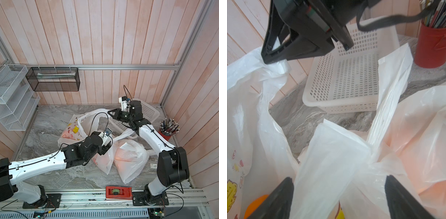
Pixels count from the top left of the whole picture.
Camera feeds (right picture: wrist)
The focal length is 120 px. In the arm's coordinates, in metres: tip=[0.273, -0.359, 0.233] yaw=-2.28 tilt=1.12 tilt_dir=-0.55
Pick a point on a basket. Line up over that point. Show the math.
Basket: pixel (349, 80)
Spot straight below the gripper: (369, 197)
Gap right in the image ≈ -0.024 m
Gap up in the image ≈ 0.339 m
Image right, in the arm's axes = (cos(yaw), sin(yaw)) = (cos(-2.28), sin(-2.28)) = (-0.651, -0.759)
Image up, in the arm's axes = (-sin(yaw), cos(yaw)) = (0.759, -0.651)
Move = gap right × image right + gap up × image up = -0.024 × (-0.651, -0.759) + 0.339 × (0.759, -0.651) = (0.273, -0.202) m
Target = tip + move = (0.273, -0.359) + (0.273, -0.202) = (0.546, -0.561) m
Distance to move = √(0.273² + (-0.202)²) = 0.340 m
Lined up already (within 0.02 m)? 0.340 ≥ 0.02, so no
